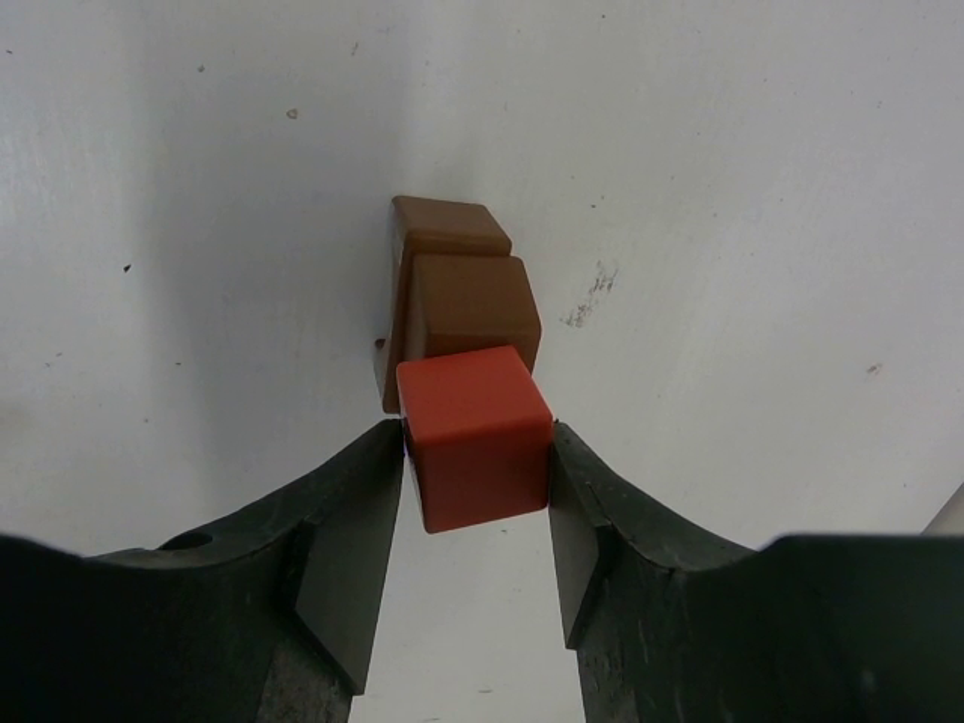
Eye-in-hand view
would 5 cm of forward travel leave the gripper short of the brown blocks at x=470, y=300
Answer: no
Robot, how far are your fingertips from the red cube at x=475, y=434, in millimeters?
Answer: 29
